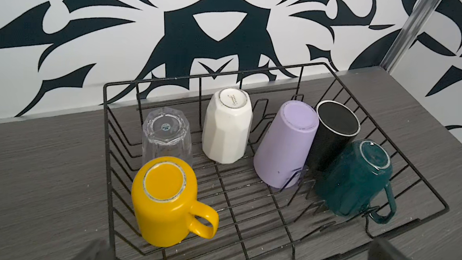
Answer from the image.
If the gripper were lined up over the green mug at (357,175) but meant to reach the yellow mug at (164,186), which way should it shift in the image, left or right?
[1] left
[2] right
1
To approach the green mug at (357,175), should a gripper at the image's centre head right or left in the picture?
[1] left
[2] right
2
